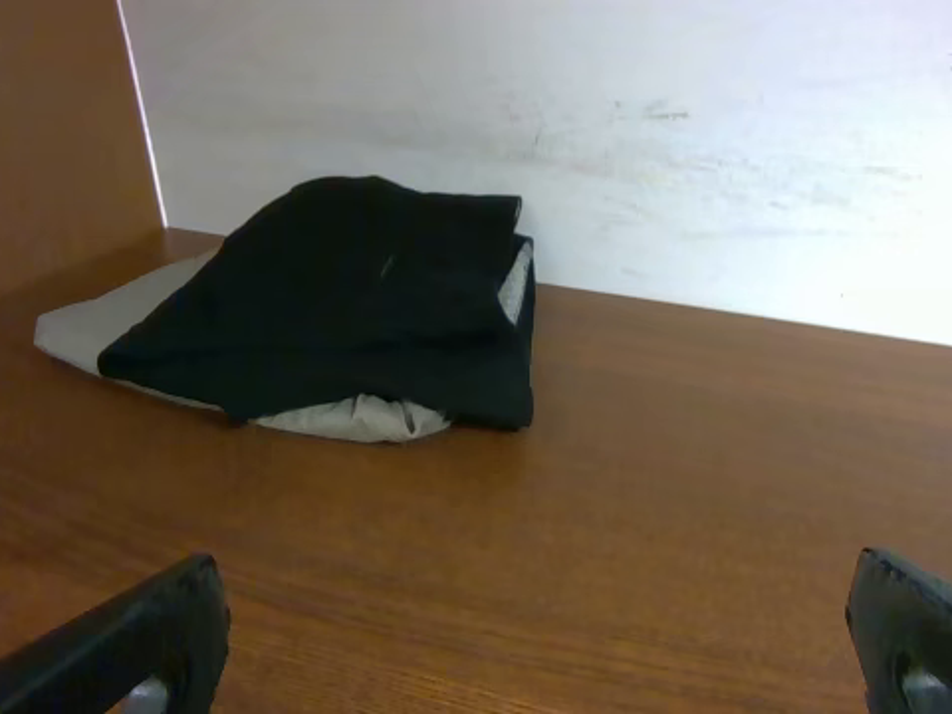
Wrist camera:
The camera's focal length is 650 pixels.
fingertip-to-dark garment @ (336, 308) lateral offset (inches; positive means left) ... +5.7
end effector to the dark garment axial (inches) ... 13.8
